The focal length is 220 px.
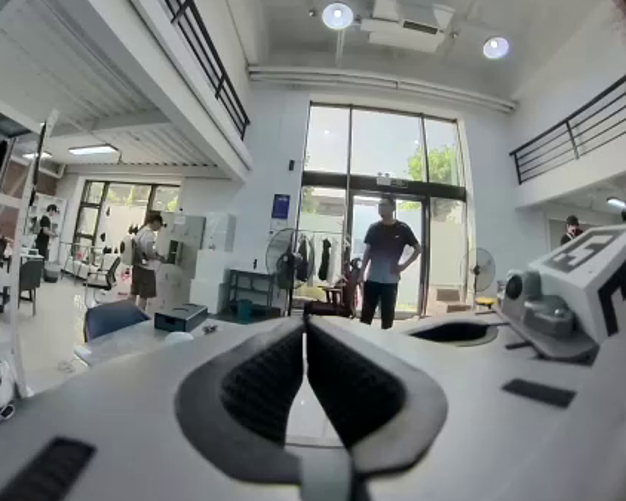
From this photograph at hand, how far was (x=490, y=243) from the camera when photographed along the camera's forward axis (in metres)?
3.54

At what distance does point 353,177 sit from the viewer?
4.01 meters

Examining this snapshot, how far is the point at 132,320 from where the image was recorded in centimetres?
79.2

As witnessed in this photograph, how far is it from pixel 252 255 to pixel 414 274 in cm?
285.6

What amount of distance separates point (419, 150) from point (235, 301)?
14.954ft

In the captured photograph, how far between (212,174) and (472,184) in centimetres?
502.3

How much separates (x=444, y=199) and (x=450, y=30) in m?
3.29

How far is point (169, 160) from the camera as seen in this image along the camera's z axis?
3.62m

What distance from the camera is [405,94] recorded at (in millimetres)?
3801

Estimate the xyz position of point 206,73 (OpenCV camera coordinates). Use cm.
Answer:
(-141.2, -229.7, 216.8)

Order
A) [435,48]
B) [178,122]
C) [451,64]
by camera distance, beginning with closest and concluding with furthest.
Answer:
[178,122], [435,48], [451,64]

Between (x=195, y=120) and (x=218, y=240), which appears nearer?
(x=195, y=120)

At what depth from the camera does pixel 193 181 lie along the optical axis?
3.84 m

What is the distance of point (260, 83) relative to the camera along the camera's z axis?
12.783 feet

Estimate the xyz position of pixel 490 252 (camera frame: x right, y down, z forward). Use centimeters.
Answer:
(320.6, 15.9, 351.7)

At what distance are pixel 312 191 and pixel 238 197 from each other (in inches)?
53.88

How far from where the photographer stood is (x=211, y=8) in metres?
1.68

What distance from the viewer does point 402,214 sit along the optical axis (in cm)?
402.6

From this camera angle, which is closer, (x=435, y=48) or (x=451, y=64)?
(x=435, y=48)

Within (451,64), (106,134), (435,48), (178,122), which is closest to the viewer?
(178,122)

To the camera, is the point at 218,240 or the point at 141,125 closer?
the point at 141,125

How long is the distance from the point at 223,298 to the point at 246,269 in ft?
2.03

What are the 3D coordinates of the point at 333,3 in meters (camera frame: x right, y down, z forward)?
(0.381, -3.815, 2.188)
